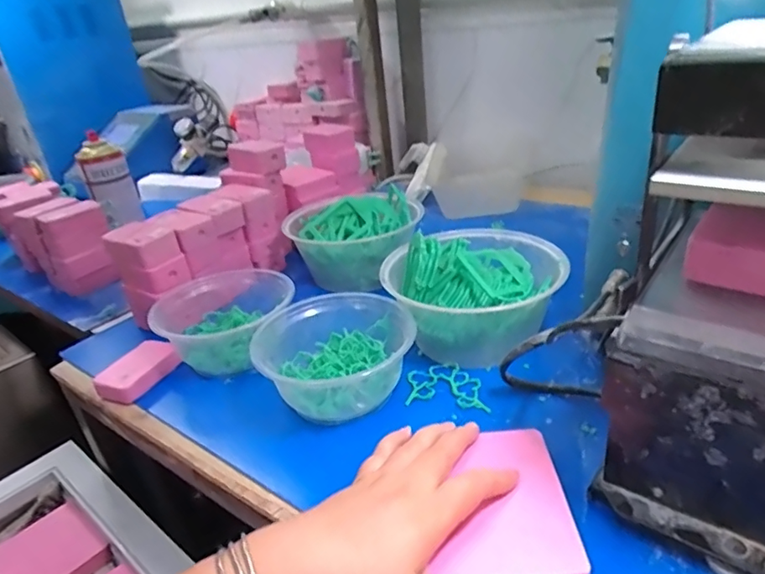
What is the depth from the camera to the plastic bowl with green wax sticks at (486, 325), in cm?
51.6
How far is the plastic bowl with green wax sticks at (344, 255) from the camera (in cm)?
65.7
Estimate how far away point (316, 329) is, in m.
0.435
